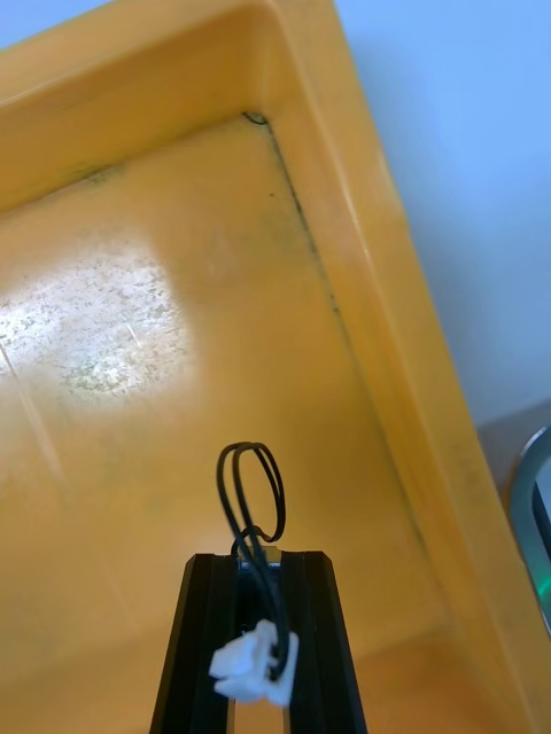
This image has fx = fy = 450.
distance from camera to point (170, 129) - 18.6 cm
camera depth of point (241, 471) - 21.8 cm
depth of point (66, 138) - 16.4 cm
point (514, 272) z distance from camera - 20.8 cm
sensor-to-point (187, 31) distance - 13.3 cm
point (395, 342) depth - 14.5 cm
